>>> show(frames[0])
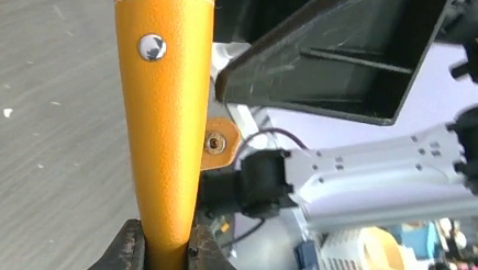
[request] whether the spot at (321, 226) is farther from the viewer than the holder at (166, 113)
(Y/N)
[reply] Y
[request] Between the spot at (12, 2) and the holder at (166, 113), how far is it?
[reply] The distance is about 44.8 cm.
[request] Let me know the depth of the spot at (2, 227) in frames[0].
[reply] Approximately 41.0 cm.
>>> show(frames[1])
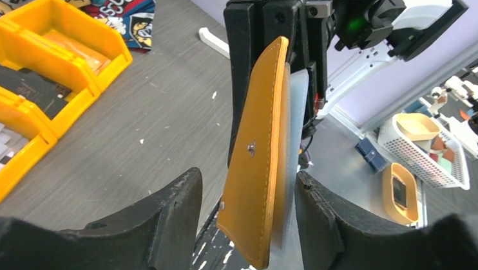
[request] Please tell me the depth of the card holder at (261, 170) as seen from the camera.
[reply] Somewhere near 12.3 cm.
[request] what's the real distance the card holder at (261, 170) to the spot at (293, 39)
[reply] roughly 10.4 cm
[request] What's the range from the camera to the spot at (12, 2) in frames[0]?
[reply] Roughly 48.1 cm from the viewpoint.
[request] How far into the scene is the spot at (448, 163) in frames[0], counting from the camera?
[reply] 55.4 cm from the camera.
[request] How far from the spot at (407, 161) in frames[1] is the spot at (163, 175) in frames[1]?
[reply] roughly 81.9 cm
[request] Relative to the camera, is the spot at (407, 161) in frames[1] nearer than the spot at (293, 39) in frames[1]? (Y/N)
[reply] N
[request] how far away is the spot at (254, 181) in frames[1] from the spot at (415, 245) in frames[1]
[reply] Estimated: 8.8 cm.
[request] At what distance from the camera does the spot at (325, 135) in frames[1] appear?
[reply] 83.6 cm.
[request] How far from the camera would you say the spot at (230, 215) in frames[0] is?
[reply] About 75.5 cm.
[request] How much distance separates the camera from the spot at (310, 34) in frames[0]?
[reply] I'd estimate 18.1 cm.
